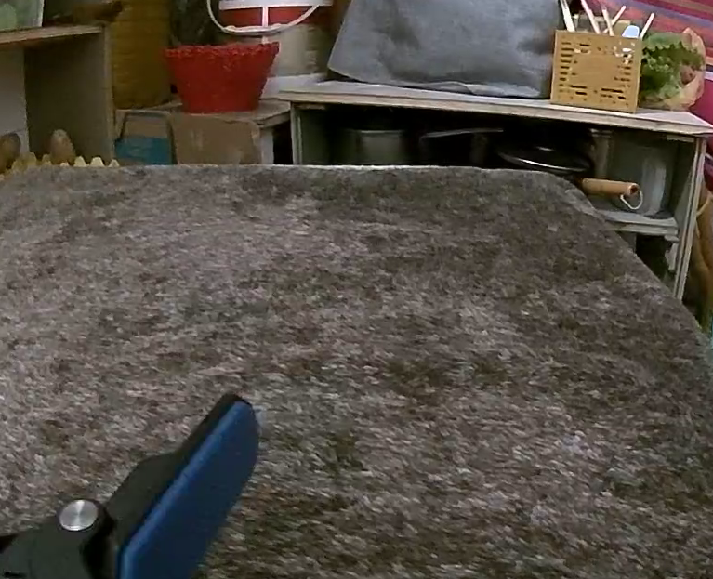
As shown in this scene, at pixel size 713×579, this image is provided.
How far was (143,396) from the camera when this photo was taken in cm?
28.5

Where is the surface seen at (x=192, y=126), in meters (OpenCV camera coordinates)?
(-0.303, -0.278, 0.970)

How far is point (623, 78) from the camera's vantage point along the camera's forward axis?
83.2 centimetres

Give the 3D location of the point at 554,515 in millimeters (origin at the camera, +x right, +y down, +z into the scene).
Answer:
(72, 89, 200)

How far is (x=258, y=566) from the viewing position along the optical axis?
18.9cm

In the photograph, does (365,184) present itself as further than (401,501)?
Yes

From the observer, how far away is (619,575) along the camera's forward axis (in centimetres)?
16.8

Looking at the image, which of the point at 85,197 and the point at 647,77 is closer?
the point at 85,197

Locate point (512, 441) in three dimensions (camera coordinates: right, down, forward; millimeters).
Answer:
(67, 70, 244)

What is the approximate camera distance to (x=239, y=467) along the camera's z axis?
10.8cm

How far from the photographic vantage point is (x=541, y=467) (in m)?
0.227

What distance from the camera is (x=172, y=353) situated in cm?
32.3

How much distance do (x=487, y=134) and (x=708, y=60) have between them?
1.930 feet

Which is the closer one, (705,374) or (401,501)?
(401,501)

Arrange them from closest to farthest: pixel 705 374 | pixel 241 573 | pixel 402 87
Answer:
pixel 241 573
pixel 705 374
pixel 402 87

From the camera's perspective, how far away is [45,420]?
0.263 meters

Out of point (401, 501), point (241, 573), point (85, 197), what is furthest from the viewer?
point (85, 197)

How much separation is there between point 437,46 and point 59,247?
0.785 meters

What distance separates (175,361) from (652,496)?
0.825 ft

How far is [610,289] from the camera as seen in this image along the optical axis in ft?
1.198

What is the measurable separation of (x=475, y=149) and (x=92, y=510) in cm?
122.1

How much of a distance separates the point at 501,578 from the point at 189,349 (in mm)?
216

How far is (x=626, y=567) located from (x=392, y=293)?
246 mm
